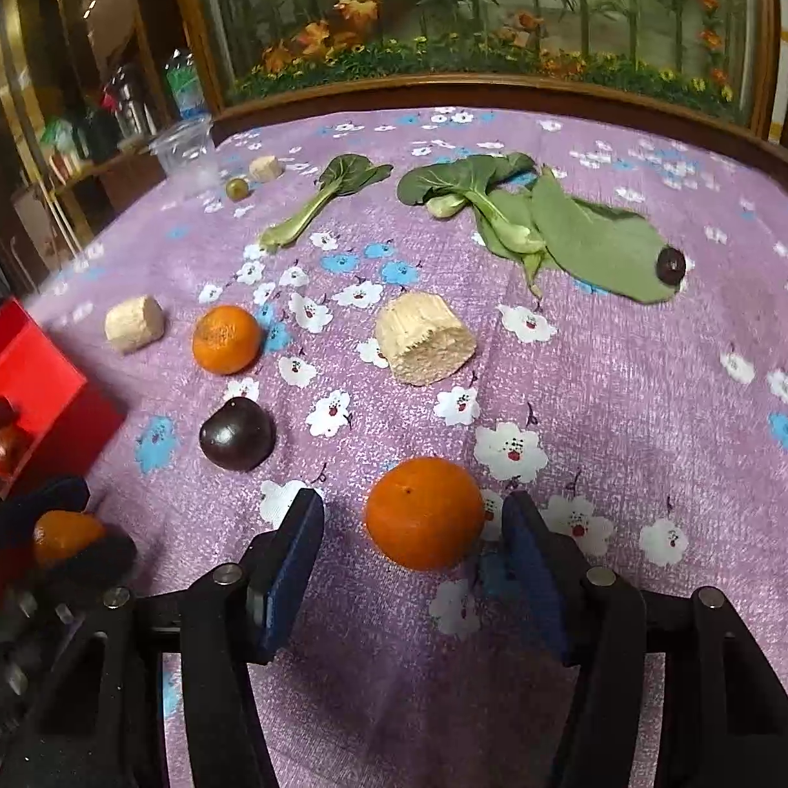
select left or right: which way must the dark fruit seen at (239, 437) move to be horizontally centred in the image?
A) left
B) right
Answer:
B
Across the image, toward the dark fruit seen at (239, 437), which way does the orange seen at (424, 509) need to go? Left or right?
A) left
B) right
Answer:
A
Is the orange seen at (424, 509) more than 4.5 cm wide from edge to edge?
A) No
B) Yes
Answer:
A
